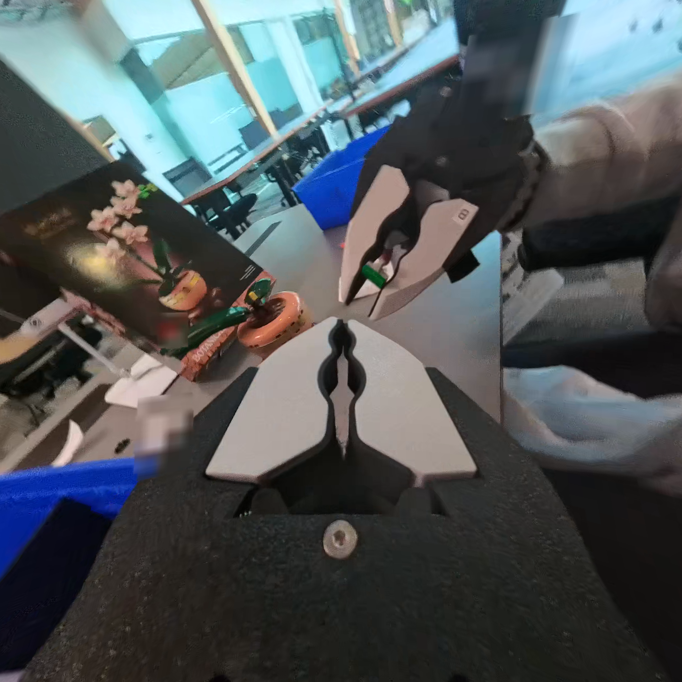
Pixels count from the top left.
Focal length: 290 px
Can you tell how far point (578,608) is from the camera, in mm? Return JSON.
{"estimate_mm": 45}
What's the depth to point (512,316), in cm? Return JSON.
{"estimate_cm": 90.3}
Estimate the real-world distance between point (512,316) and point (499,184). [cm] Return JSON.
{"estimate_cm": 86.0}
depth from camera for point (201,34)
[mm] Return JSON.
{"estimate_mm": 4624}
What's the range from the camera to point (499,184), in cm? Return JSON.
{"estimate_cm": 16.9}
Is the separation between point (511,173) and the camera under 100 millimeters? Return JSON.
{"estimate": false}
